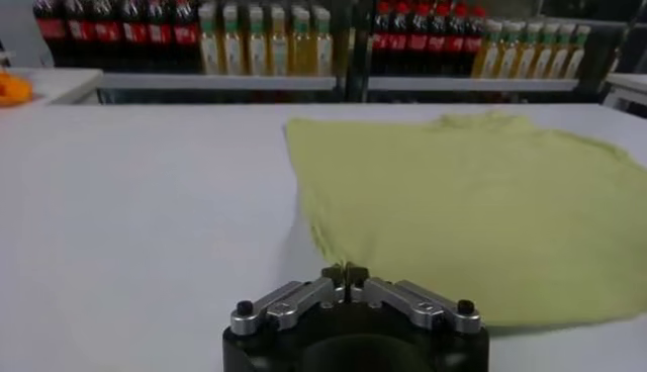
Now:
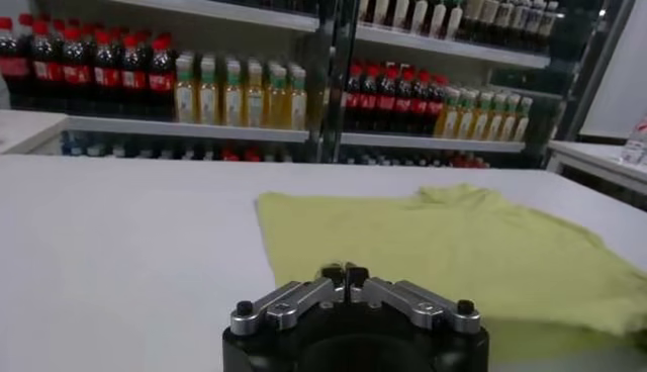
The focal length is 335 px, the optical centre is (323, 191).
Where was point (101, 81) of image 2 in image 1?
[130, 37]
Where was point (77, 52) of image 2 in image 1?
[106, 9]
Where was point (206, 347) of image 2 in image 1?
[215, 259]
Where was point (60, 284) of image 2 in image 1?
[91, 208]
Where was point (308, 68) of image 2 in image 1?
[333, 9]
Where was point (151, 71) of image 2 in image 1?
[175, 23]
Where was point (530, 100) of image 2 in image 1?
[587, 29]
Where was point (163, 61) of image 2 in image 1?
[186, 12]
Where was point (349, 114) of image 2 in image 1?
[377, 58]
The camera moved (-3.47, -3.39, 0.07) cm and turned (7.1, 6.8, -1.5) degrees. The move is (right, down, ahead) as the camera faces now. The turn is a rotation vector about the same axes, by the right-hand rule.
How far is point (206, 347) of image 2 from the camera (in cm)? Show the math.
Same point in image 1: (215, 259)
Lens distortion: small
Corrected for the turn = (215, 259) rotated by (-7.1, -6.8, 1.5) degrees = (162, 304)
Shift in x = 162 - 206 = -44 px
Pixels from centre = 162 - 323 = -161 px
Depth = (focal length * move right - pixels from centre * move ahead) / shift = (335 * (-3.47) - (-161) * 0.07) / (-44) = (-1162.45 - (-11.27)) / (-44) = -1151.18 / (-44) = 26.2 cm
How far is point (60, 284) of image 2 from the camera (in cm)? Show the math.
Same point in image 1: (91, 208)
Lens distortion: small
Corrected for the turn = (91, 208) rotated by (-7.1, -6.8, 1.5) degrees = (22, 247)
Shift in x = 22 - 60 = -38 px
Pixels from centre = 22 - 323 = -301 px
Depth = (focal length * move right - pixels from centre * move ahead) / shift = (335 * (-3.47) - (-301) * 0.07) / (-38) = (-1162.45 - (-21.07)) / (-38) = -1141.38 / (-38) = 30.0 cm
